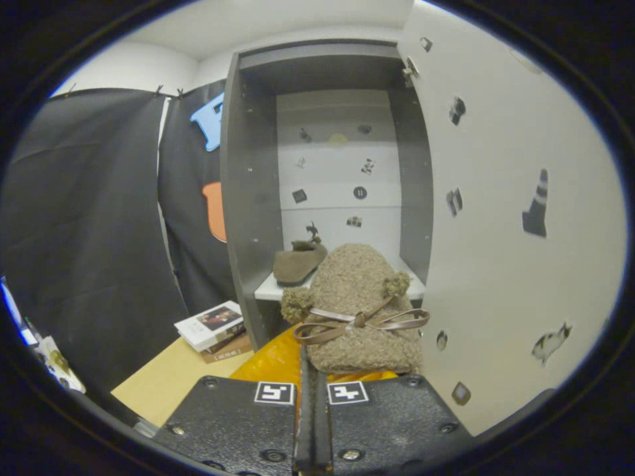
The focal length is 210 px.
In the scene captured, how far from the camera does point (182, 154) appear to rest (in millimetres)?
816

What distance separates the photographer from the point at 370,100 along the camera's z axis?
515mm

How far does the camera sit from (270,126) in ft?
1.717

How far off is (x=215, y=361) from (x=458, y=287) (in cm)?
72.0

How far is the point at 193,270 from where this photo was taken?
0.892 meters

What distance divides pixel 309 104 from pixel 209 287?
971 mm

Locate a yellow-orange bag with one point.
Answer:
(272, 359)

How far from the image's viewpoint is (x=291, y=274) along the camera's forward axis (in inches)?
18.09

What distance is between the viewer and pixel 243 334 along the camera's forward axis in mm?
627

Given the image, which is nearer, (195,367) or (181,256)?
(195,367)

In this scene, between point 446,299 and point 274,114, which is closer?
point 446,299

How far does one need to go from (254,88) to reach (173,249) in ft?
2.968

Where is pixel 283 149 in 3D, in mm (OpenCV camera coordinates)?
(-101, -307, 589)

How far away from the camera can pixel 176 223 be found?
853 mm

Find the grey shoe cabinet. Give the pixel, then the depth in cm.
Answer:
(250, 199), 44.4 cm

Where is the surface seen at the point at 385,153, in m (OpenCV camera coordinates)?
(0.200, -0.284, 0.554)

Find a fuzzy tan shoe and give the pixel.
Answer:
[360, 305]

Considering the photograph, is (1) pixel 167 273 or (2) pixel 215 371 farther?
(1) pixel 167 273

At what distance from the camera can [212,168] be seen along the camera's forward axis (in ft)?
2.696

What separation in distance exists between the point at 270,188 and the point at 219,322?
1.698ft
